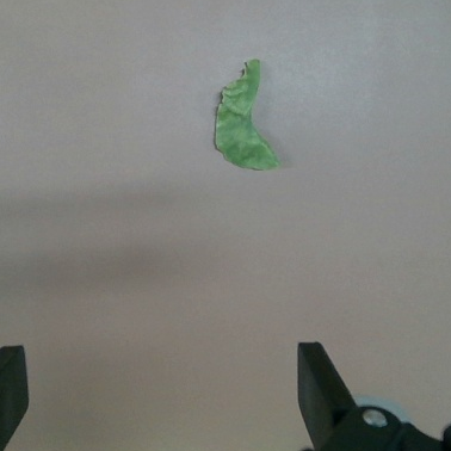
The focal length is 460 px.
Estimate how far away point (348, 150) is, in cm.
61.2
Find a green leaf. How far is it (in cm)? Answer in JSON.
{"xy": [245, 149], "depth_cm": 61.3}
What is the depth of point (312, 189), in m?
0.620
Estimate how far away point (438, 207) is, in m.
0.618
